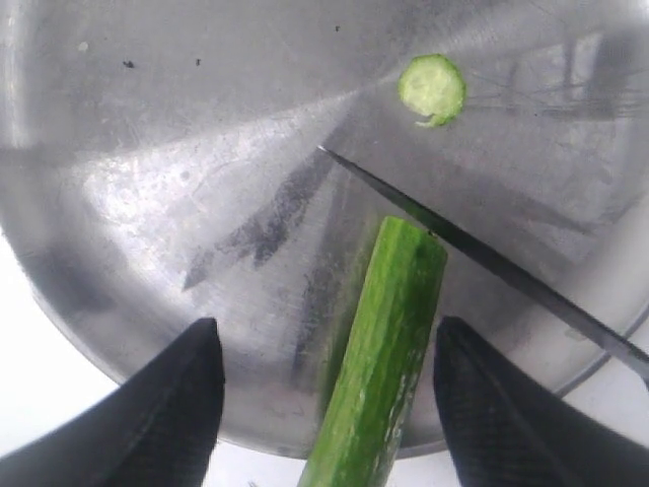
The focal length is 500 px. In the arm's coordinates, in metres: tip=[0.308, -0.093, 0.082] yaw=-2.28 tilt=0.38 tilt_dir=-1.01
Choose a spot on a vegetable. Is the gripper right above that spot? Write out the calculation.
Vegetable: at (385, 335)
Spot straight below the gripper: (308, 312)
Error right in the image: about 0.017 m
Error up in the image: about 0.002 m
Image right, in the arm's axes = (cos(yaw), sin(yaw)) = (cos(-2.28), sin(-2.28)) = (-0.651, -0.759)
Image up, in the arm's axes = (-sin(yaw), cos(yaw)) = (0.759, -0.651)
Move = error right * image right + error up * image up = 0.017 * (-0.651, -0.759) + 0.002 * (0.759, -0.651) = (-0.010, -0.014) m
Target = tip + move = (0.308, -0.093) + (-0.010, -0.014) = (0.298, -0.107) m
Distance to move = sqrt((-0.010)^2 + (-0.014)^2) = 0.017 m
Lined up (within 0.02 m)? 0.017 < 0.02, so yes
